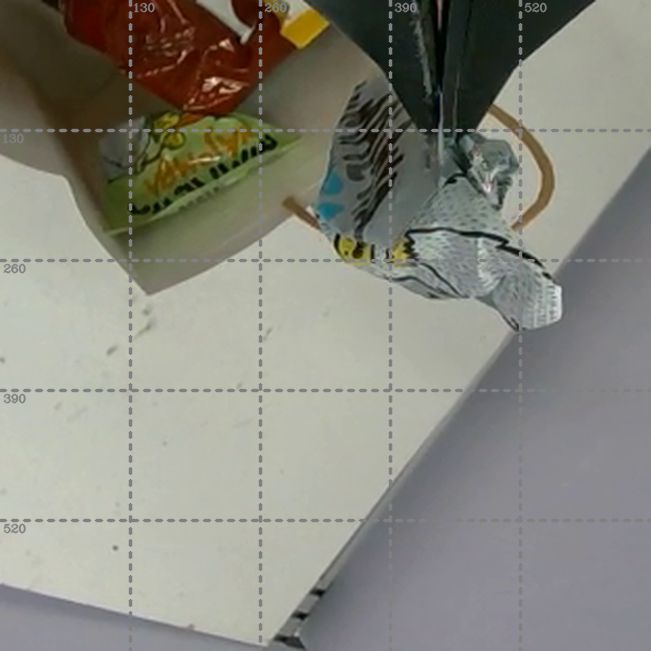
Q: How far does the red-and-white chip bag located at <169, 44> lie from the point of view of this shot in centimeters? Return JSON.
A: {"answer_cm": 32.9}
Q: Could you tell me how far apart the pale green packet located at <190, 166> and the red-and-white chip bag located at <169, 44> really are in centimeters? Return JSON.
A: {"answer_cm": 5.1}
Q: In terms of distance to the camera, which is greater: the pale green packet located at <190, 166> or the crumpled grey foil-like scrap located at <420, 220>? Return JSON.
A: {"answer": "pale green packet"}
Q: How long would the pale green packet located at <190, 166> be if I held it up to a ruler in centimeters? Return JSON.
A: {"answer_cm": 7.2}
